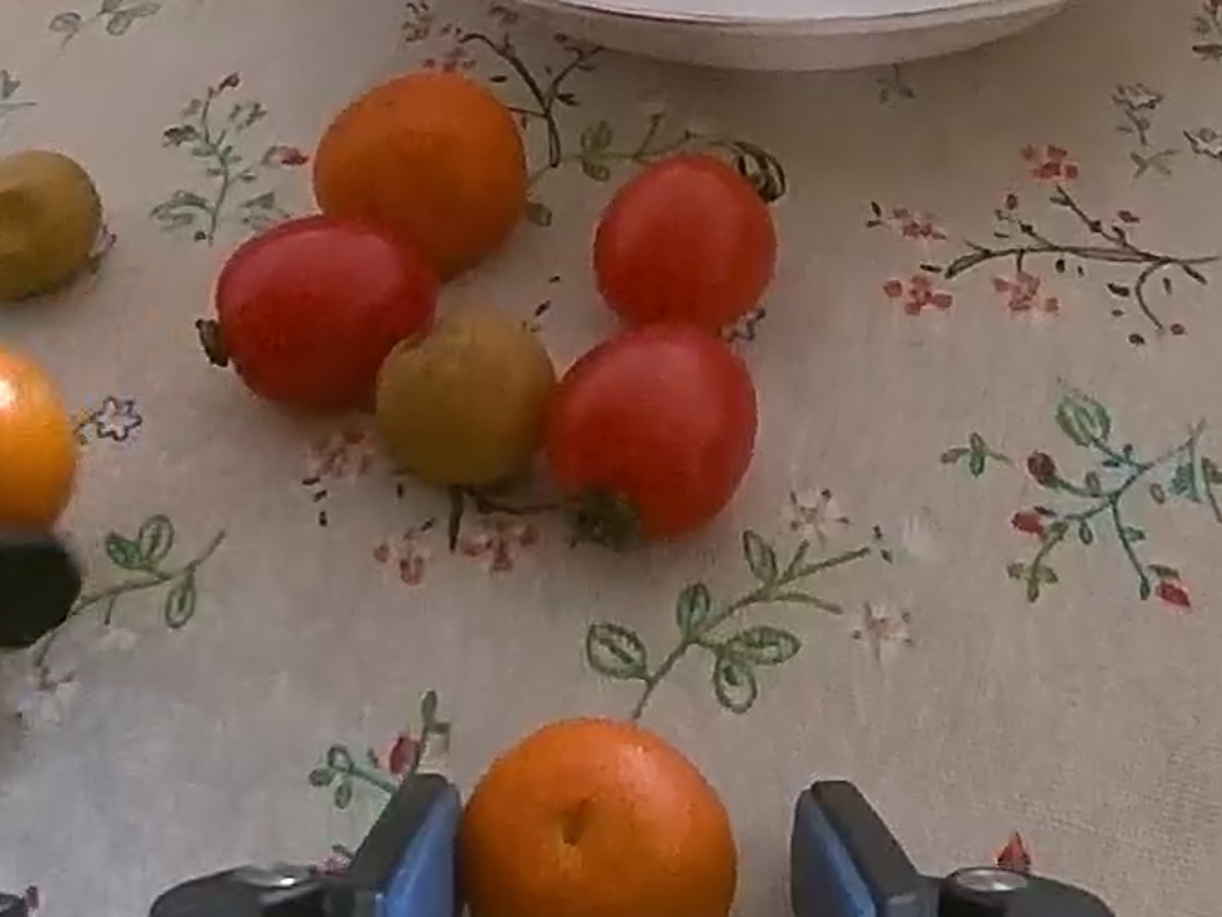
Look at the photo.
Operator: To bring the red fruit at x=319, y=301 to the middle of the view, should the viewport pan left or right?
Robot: left
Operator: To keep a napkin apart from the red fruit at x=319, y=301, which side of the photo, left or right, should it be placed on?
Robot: right
